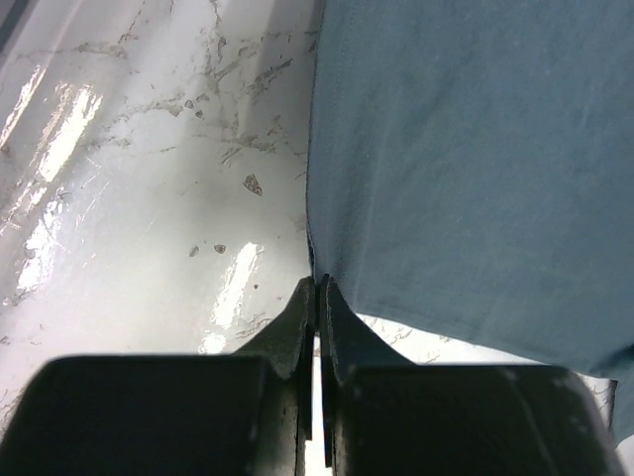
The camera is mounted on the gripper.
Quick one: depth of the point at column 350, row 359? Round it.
8 centimetres.
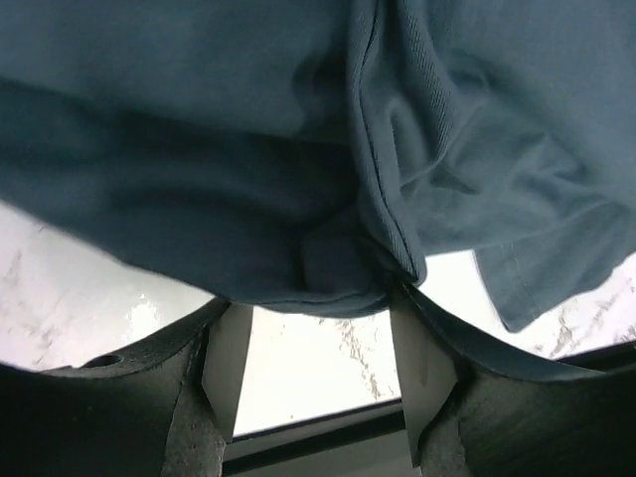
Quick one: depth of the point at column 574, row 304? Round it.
26 centimetres.
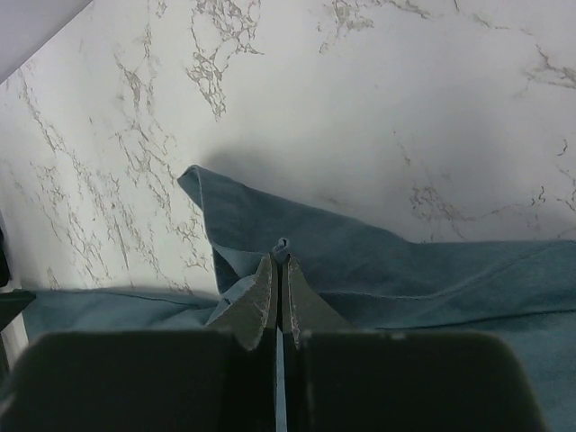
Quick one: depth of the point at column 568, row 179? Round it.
16 centimetres.
